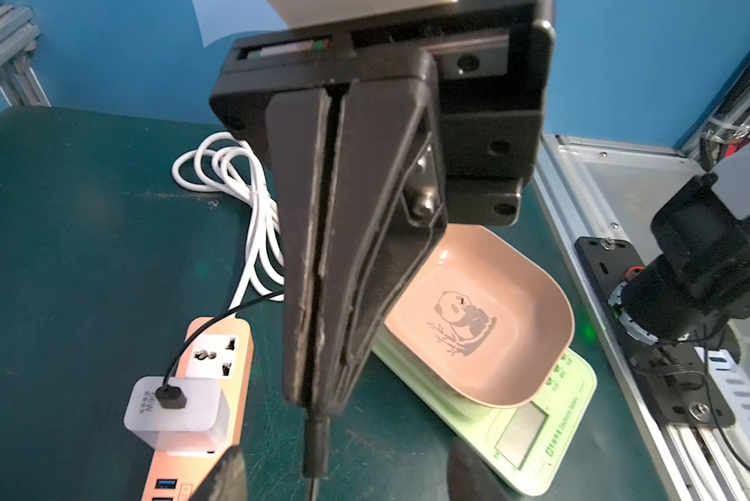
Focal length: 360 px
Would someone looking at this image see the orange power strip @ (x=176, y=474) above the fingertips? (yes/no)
No
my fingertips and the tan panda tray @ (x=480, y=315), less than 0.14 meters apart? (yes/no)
No
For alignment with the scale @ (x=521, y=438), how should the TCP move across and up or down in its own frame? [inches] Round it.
Right 5 inches, down 6 inches
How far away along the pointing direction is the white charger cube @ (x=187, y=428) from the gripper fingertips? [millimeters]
About 72 millimeters
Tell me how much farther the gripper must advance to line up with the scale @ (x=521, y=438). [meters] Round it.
About 0.12 meters
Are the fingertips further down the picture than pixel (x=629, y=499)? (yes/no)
No
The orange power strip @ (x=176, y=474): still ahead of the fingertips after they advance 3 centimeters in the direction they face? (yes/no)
Yes
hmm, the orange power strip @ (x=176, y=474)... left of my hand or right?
Left
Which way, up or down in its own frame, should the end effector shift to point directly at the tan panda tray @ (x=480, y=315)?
Down
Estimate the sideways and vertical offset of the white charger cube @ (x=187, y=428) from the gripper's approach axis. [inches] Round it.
Left 3 inches, down 3 inches
